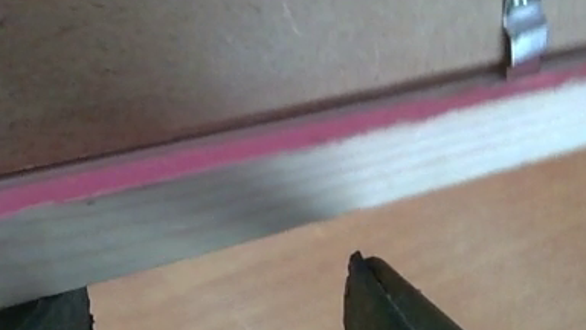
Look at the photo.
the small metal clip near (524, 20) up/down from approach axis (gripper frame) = 0.04 meters up.
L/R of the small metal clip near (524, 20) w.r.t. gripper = Right.
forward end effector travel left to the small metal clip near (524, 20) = 0.03 meters.
